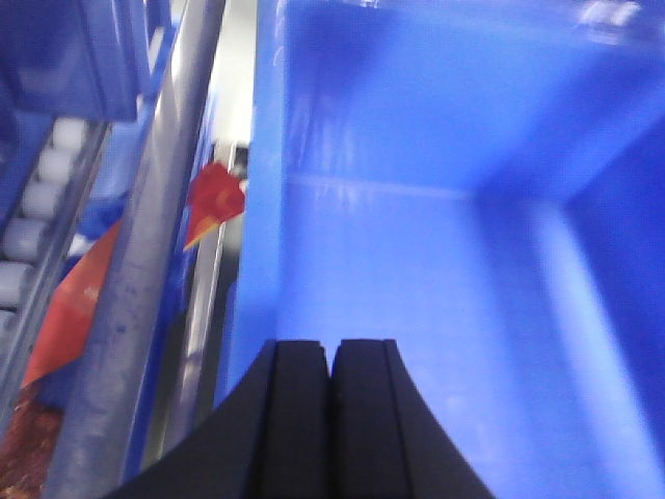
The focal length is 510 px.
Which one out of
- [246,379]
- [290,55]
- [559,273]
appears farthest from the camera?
[559,273]

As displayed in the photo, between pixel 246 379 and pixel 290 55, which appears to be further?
pixel 290 55

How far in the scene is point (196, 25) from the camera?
521mm

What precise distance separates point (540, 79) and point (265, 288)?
0.27m

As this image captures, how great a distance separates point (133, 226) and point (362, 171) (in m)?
0.19

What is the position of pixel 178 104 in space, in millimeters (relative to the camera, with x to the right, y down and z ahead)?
(-121, -105, 440)

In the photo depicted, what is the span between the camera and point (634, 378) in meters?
0.40

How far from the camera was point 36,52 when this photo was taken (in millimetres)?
385

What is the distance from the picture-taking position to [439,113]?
15.52 inches

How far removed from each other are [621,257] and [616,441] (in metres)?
0.15

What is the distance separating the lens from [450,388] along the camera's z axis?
369mm

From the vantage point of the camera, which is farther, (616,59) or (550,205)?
(550,205)

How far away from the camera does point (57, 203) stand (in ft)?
1.36

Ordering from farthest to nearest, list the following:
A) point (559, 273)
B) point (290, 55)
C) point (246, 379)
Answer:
1. point (559, 273)
2. point (290, 55)
3. point (246, 379)

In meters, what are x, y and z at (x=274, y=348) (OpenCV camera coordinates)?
(-0.010, 0.026, 0.112)

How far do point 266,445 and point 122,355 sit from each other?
25.0 cm

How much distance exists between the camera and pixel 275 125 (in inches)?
9.96

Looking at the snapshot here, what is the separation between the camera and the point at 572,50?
348 mm

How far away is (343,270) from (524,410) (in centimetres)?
16.4

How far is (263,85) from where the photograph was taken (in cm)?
26.9

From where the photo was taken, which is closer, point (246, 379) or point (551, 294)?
point (246, 379)

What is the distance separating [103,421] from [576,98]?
379 mm

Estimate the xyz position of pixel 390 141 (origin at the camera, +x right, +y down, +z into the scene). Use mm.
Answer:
(57, -71, 421)
